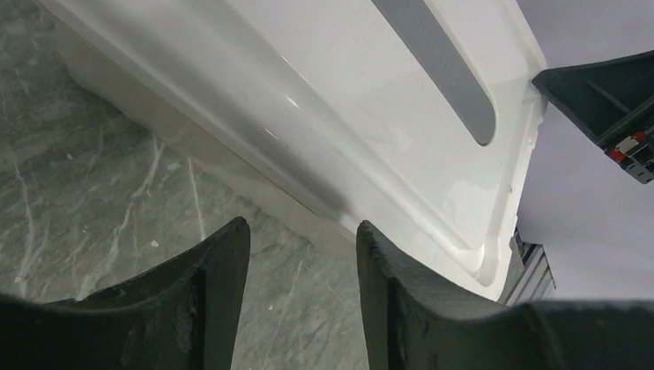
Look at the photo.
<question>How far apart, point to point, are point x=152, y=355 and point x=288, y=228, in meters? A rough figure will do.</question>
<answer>about 0.26 metres</answer>
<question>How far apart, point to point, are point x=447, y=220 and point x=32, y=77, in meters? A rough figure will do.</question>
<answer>about 0.25 metres</answer>
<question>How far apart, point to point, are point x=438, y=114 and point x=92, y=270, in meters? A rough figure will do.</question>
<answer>about 0.22 metres</answer>
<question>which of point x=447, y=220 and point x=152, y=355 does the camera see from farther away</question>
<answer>point x=447, y=220</answer>
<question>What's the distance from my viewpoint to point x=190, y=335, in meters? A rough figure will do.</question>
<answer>about 0.08 metres</answer>
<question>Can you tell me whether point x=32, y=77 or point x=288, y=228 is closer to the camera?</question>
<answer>point x=32, y=77</answer>
